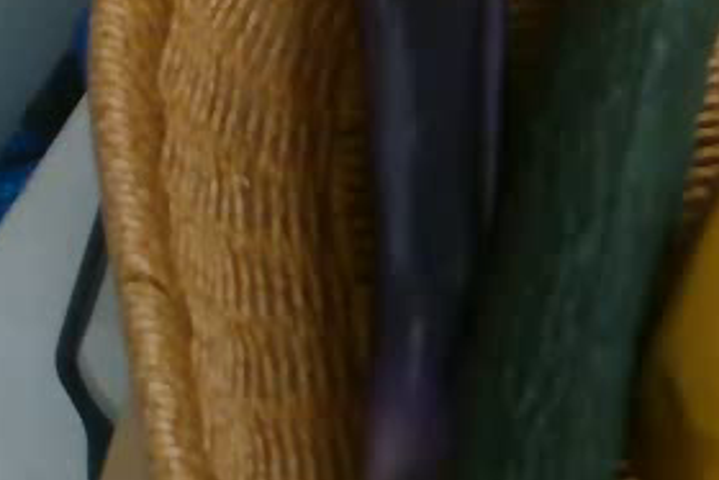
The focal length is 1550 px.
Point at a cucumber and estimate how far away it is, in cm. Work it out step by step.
Position in the image: (597, 162)
Opposite edges: (471, 344), (629, 380)
Size in the image = √((629 - 471)² + (380 - 344)²) = 162 px
Physical size ≈ 3.4 cm
Distance = focal length · physical size / size in the image = 1550 · 3.4 / 162 = 32.5 cm
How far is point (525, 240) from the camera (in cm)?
33.2
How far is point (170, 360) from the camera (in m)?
0.312
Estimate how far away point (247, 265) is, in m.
0.374
